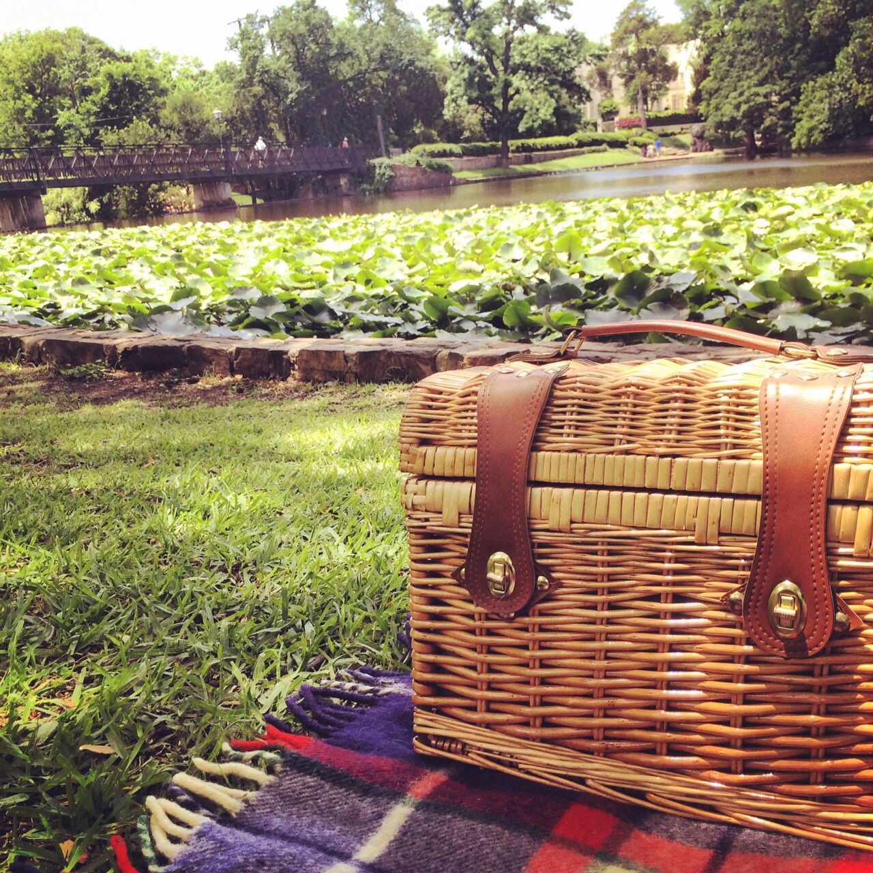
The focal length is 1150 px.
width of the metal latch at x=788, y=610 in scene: 2.4 cm
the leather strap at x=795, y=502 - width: 4.1 cm
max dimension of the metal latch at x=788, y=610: 3.7 cm
